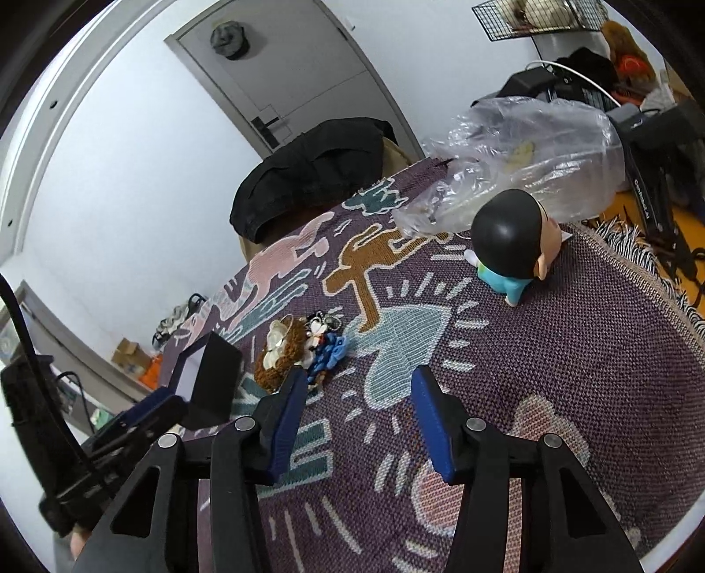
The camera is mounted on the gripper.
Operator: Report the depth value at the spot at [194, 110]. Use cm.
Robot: 111.5 centimeters
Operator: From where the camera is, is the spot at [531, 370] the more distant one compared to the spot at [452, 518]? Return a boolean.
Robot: True
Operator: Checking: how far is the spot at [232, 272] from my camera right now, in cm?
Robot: 184.4 centimeters
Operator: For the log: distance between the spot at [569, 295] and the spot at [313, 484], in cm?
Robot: 26.0 centimeters
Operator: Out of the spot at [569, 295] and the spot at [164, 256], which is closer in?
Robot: The spot at [569, 295]
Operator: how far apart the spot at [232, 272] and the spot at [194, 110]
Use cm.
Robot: 119.2 centimeters
